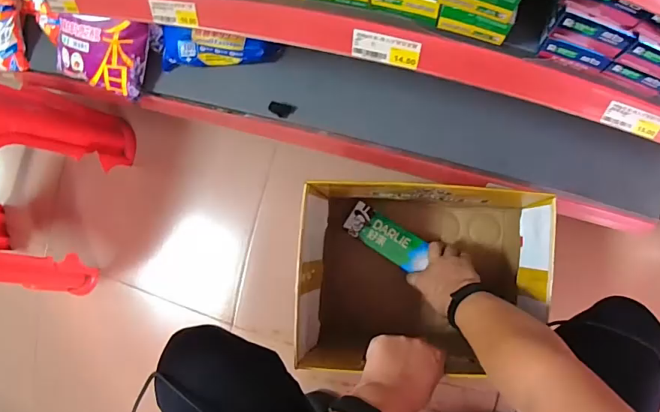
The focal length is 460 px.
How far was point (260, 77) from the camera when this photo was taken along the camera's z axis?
68.3 cm

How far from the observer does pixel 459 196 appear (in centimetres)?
60.7

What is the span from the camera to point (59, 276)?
846 millimetres

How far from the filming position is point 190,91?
711mm

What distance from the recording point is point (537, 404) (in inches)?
12.76

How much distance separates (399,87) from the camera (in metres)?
0.644
